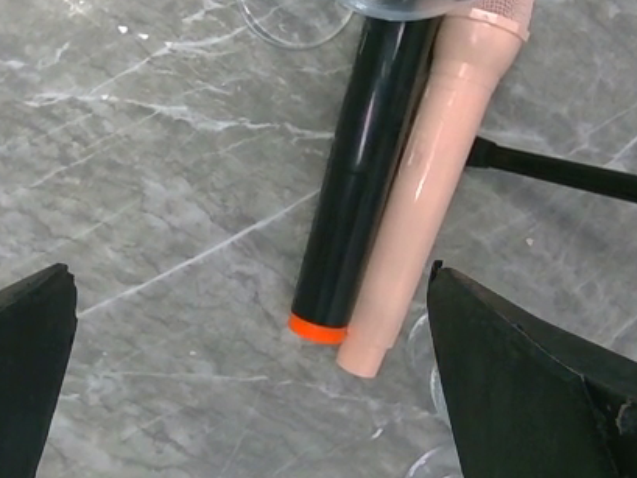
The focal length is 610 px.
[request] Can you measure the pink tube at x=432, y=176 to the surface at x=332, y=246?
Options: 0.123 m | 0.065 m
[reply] 0.065 m
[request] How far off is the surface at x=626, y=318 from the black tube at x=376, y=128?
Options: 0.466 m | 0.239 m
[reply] 0.239 m
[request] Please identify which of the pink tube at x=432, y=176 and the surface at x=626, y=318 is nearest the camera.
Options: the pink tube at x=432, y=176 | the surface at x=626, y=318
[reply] the pink tube at x=432, y=176
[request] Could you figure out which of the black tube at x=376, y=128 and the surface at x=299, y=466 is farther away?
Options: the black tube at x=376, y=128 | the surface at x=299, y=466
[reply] the surface at x=299, y=466
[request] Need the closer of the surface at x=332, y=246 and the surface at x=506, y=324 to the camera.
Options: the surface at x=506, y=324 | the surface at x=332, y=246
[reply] the surface at x=506, y=324
